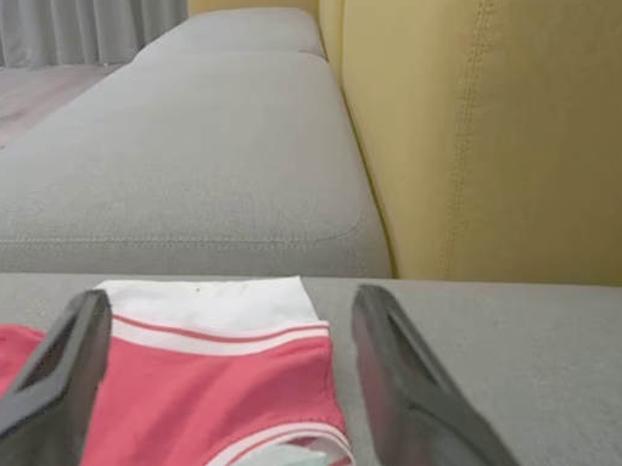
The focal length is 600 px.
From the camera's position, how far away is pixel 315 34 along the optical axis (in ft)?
6.754

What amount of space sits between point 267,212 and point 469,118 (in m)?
0.221

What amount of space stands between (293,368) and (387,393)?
0.720 ft

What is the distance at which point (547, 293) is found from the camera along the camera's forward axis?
0.458 meters

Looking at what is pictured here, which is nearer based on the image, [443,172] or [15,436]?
[15,436]

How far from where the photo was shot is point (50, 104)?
8.847 feet

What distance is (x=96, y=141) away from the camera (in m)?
0.794

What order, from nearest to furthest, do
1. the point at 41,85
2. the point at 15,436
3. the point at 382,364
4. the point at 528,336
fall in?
1. the point at 15,436
2. the point at 382,364
3. the point at 528,336
4. the point at 41,85

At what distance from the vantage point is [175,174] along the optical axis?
69.3 cm

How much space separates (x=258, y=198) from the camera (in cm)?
65.5

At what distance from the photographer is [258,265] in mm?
602

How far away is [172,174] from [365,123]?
375 mm

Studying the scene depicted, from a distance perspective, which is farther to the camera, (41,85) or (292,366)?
(41,85)

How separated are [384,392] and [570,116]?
47.0cm

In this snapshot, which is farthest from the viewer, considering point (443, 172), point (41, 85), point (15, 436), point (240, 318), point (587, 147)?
point (41, 85)

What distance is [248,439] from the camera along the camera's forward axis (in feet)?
0.863

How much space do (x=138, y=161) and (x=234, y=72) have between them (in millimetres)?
566

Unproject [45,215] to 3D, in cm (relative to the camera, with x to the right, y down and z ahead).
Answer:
(-28.9, -1.9, 62.1)

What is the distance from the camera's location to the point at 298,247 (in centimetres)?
61.3

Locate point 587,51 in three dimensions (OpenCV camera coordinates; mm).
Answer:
(204, -135, 485)

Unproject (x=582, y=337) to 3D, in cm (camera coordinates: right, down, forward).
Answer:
(16.4, 6.5, 39.0)

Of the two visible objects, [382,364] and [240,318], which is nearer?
[382,364]

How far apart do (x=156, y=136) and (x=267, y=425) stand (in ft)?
1.961
